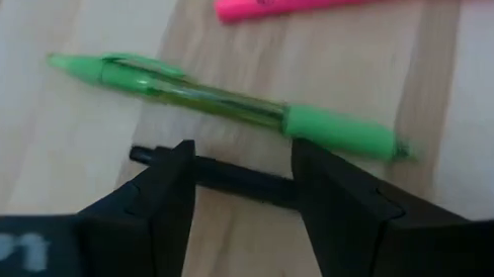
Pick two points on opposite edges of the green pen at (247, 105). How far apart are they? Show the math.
Real span ≈ 13.9 cm
Edges: (57, 53), (406, 149)
Span in pixels = √((406 - 57)² + (149 - 53)²) = 362 px
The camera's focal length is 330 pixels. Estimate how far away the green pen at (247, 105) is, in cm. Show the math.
Depth = focal length × real span / span in pixels = 330 × 13.9 / 362 = 12.7 cm
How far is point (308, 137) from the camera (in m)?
0.109
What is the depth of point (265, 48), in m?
0.124
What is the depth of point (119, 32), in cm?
13.7
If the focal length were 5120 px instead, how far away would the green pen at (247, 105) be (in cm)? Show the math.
Depth = focal length × real span / span in pixels = 5120 × 13.9 / 362 = 196.6 cm
